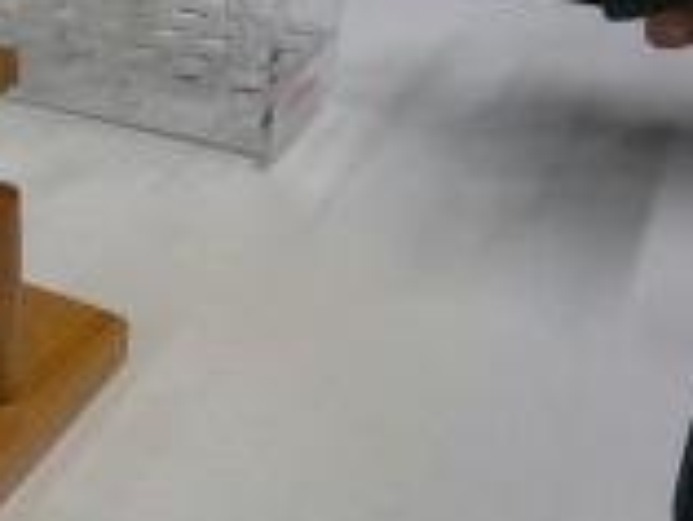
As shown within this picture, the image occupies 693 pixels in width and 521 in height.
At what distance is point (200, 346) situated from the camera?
0.908 ft

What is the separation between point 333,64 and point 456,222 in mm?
116

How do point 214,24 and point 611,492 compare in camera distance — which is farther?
point 214,24

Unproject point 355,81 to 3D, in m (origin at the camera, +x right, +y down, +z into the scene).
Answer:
(0.002, -0.082, 0.461)

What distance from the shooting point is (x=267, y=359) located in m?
0.277

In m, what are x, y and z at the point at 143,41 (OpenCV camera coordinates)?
(-0.080, -0.087, 0.376)

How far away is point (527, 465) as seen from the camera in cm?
25.7

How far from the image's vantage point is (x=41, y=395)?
22.6 cm

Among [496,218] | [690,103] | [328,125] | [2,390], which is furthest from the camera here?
[690,103]

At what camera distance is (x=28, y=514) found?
21.2cm

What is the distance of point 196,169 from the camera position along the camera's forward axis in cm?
36.8

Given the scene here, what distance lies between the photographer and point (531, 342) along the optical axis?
30.4 cm

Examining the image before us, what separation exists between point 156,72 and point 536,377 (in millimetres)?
188

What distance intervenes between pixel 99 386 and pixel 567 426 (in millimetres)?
125

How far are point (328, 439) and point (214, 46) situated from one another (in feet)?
0.628

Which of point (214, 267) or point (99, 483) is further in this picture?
point (214, 267)

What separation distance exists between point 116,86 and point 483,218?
0.152 meters

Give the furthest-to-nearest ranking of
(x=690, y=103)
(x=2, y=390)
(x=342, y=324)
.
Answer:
(x=690, y=103) → (x=342, y=324) → (x=2, y=390)

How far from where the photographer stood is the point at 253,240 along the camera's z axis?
1.084ft

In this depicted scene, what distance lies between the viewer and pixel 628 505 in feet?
0.825

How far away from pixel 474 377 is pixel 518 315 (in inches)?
1.52

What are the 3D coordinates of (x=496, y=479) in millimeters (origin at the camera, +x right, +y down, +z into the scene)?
(36, 55, 251)

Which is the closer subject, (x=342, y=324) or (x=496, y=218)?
(x=342, y=324)
